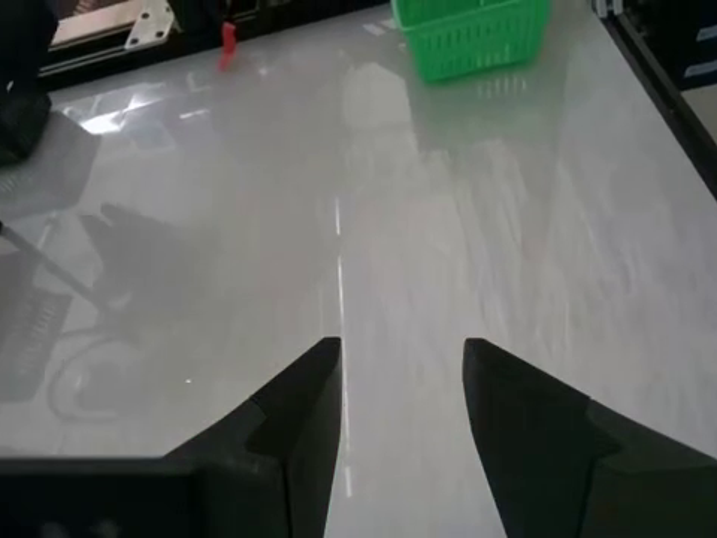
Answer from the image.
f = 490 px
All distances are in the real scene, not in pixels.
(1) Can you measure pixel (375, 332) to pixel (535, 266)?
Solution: 0.098 m
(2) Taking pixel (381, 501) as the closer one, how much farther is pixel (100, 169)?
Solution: 0.206 m
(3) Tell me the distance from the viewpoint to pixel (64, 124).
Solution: 0.490 m
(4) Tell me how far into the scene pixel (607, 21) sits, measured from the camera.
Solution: 0.380 m
